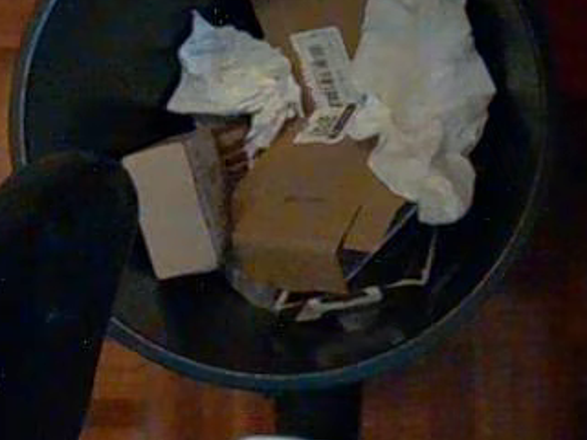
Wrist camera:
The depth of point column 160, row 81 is 53.4 centimeters.
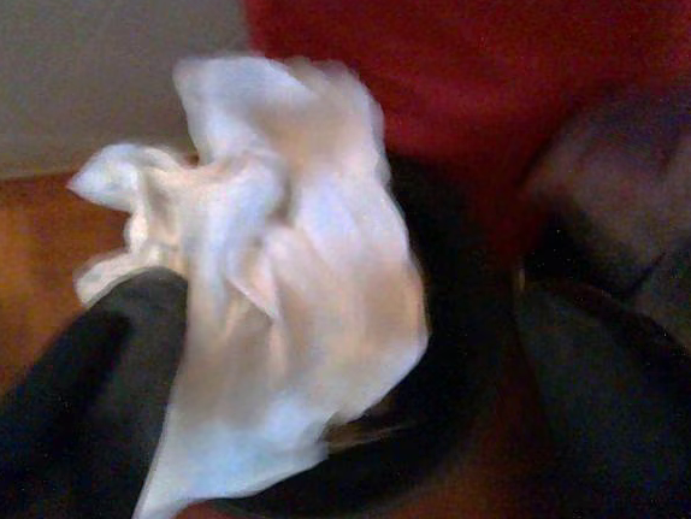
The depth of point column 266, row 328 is 10.8 centimeters.
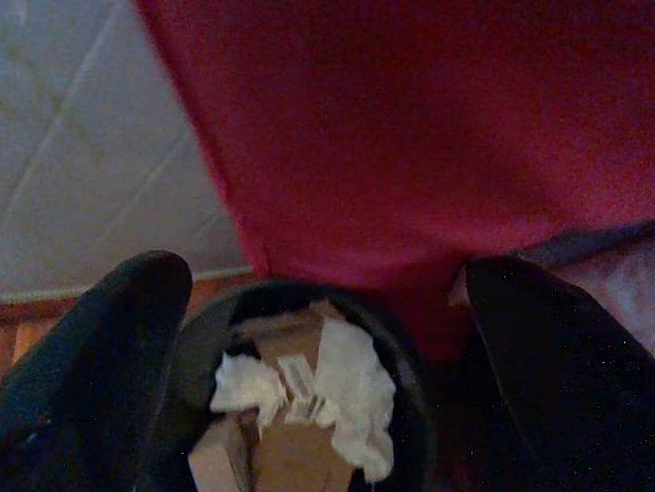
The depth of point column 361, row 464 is 41.7 centimeters.
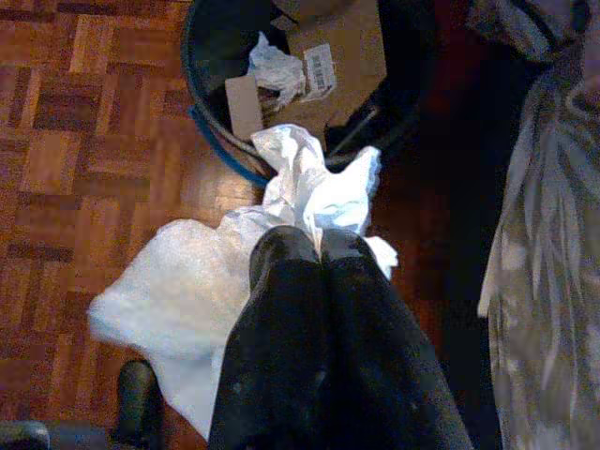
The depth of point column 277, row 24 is 55.2 centimeters.
